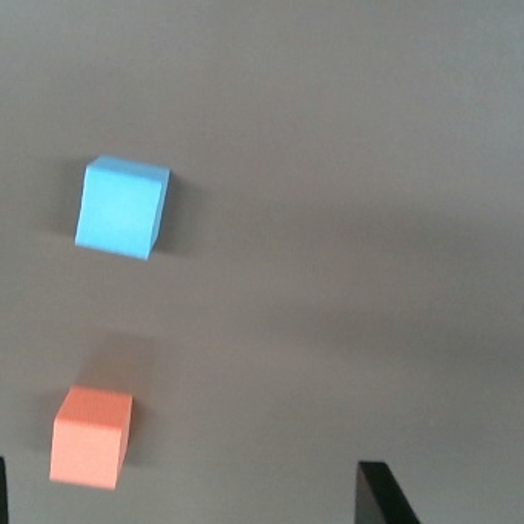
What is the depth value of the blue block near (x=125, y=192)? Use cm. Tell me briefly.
Depth: 45.5 centimetres.
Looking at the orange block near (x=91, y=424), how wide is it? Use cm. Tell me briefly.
Just about 6.4 centimetres.
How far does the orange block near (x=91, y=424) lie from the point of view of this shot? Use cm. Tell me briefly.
52.3 centimetres from the camera.
